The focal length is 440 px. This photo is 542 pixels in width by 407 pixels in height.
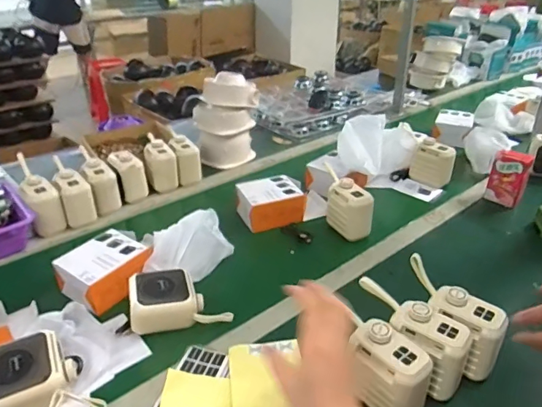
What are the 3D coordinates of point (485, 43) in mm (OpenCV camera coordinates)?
(864, -644, 1763)

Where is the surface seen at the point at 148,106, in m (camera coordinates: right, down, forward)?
(-0.519, -0.409, 1.859)

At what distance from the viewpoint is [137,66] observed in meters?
2.275

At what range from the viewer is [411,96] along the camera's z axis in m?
1.558

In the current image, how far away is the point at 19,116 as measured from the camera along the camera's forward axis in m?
2.257

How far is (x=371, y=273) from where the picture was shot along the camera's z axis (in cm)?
75.3

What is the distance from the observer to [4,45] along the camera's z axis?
220.1 centimetres

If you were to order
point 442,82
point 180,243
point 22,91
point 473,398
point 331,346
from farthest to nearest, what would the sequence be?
point 22,91, point 442,82, point 180,243, point 473,398, point 331,346

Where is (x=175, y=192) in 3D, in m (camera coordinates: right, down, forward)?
(-0.218, -0.026, 1.004)

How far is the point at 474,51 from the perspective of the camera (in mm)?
1761

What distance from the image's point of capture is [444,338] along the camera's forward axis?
0.496m

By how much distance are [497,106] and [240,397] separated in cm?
115.0

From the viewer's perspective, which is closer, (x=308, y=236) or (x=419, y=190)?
(x=308, y=236)

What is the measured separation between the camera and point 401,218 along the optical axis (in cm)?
100.8

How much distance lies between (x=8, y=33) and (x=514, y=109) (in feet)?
7.661

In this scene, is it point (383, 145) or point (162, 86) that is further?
point (162, 86)

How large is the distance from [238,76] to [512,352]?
0.830 metres

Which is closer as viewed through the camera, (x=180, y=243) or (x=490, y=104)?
(x=180, y=243)

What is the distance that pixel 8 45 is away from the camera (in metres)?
2.214

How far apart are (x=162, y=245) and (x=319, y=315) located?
0.380 m

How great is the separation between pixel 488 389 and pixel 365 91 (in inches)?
44.84

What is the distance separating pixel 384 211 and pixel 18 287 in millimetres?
772

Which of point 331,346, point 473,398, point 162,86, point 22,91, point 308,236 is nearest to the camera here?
point 331,346
